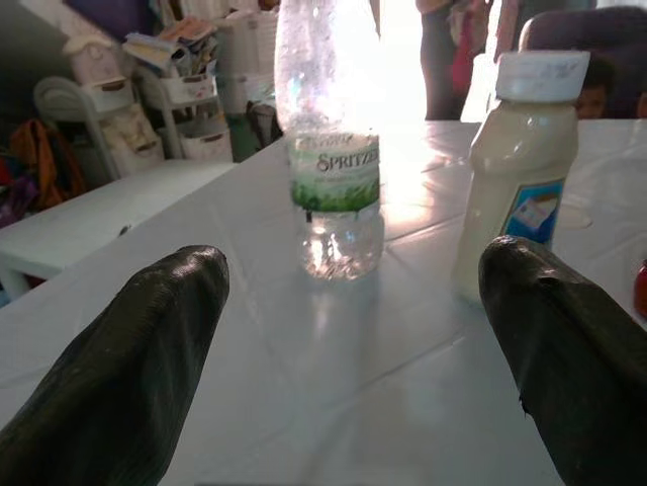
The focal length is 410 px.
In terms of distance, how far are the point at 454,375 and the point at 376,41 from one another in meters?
0.195

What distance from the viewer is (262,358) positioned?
0.225 metres

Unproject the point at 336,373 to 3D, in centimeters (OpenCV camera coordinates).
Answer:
(0.5, 6.8, 21.3)

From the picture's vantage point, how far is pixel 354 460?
0.557 ft

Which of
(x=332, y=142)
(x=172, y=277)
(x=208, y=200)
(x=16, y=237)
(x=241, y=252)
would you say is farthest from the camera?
(x=16, y=237)

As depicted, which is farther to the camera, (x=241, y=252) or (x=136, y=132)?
(x=136, y=132)

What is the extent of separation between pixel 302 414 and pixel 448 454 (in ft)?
0.217

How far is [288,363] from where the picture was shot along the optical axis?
22.1 cm

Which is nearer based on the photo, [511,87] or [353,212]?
[511,87]

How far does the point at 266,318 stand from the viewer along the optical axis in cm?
25.9

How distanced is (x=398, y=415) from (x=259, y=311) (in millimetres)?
115

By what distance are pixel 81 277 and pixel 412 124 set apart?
57.8 cm

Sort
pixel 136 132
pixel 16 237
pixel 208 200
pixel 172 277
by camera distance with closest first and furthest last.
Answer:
pixel 172 277 < pixel 208 200 < pixel 16 237 < pixel 136 132

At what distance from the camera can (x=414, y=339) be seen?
0.233 m

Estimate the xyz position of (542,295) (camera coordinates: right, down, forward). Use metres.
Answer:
(0.038, 0.009, 0.072)

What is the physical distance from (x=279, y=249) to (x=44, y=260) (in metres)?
0.793

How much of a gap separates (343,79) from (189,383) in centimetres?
20.1

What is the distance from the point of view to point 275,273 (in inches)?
12.03

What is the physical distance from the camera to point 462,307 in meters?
0.256

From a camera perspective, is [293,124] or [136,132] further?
[136,132]

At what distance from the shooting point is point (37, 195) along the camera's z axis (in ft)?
4.069

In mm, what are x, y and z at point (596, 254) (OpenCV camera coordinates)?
(199, 9, 300)

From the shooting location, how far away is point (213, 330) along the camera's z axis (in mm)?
96
